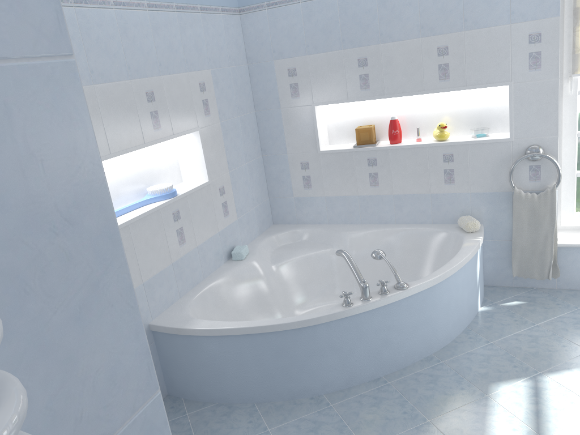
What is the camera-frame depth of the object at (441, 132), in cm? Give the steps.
Edges: (441, 122), (441, 141)
Actual size across the view ≈ 12.4 cm
Size in pixels = 141 - 122 = 19 px
Focal length ≈ 500 px
Depth = focal length × actual size / size in pixels = 500 × 12.4 / 19 = 326.3 cm
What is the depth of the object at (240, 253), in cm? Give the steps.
Edges: (231, 252), (248, 252)
Actual size across the view ≈ 11.6 cm
Size in pixels = 248 - 231 = 17 px
Depth = focal length × actual size / size in pixels = 500 × 11.6 / 17 = 341.2 cm
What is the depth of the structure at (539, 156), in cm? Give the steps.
Edges: (509, 172), (561, 172)
Actual size across the view ≈ 31.5 cm
Size in pixels = 561 - 509 = 52 px
Depth = focal length × actual size / size in pixels = 500 × 31.5 / 52 = 302.9 cm
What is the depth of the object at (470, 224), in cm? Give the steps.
Edges: (457, 224), (480, 224)
Actual size across the view ≈ 14.7 cm
Size in pixels = 480 - 457 = 23 px
Depth = focal length × actual size / size in pixels = 500 × 14.7 / 23 = 319.6 cm
